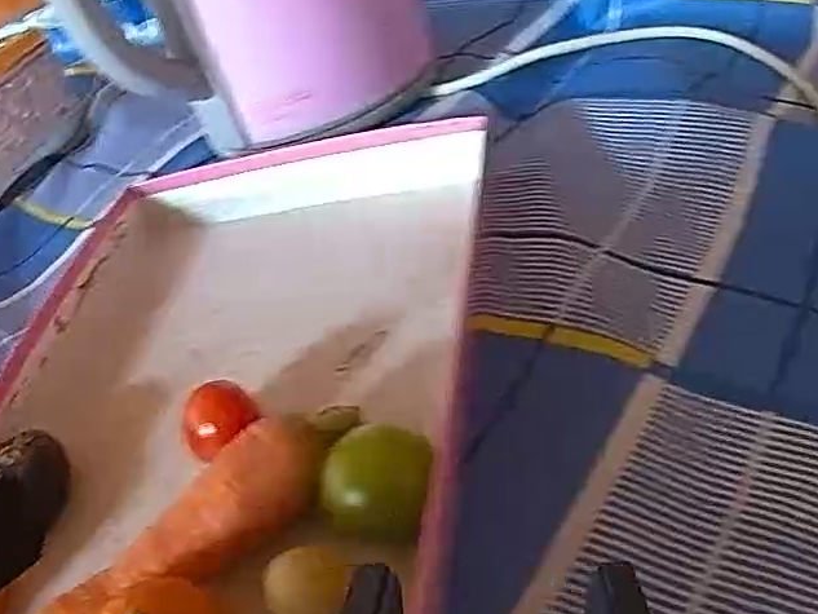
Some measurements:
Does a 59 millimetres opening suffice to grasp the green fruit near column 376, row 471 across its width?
yes
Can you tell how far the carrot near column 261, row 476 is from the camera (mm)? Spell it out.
two hundred thirteen millimetres
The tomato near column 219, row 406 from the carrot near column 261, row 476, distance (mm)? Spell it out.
thirty-nine millimetres
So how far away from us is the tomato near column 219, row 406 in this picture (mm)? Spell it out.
two hundred forty millimetres
